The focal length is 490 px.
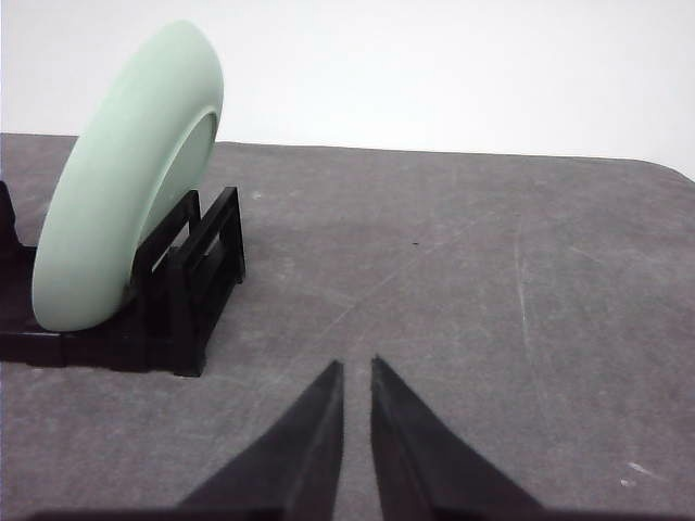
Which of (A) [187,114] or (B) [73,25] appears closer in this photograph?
(A) [187,114]

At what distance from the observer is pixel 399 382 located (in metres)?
0.111

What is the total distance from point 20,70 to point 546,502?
0.794m

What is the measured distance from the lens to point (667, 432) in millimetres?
277

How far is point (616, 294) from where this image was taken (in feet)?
1.308

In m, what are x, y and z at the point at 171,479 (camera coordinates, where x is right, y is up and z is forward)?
(-0.090, -0.107, 0.240)

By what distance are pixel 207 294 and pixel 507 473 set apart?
0.207 meters

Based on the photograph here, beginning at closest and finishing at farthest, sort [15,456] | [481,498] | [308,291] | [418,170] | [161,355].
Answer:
[481,498] → [15,456] → [161,355] → [308,291] → [418,170]

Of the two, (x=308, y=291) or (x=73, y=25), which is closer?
(x=308, y=291)

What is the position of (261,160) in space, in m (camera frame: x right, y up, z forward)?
(-0.126, 0.131, 0.647)

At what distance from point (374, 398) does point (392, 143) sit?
639 millimetres

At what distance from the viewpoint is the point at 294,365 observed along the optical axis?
312mm

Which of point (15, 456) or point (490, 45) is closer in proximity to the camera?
point (15, 456)

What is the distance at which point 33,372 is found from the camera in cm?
29.7

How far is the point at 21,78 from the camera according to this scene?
67.5 cm

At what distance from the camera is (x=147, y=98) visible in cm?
22.6

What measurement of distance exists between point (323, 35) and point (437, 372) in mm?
505

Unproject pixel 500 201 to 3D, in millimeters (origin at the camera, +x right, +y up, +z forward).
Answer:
(163, 66, 558)

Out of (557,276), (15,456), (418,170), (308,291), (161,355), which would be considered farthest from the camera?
(418,170)

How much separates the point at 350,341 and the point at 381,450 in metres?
0.235

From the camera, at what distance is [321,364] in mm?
314

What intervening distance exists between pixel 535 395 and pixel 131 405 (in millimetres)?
236

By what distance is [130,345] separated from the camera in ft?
0.965
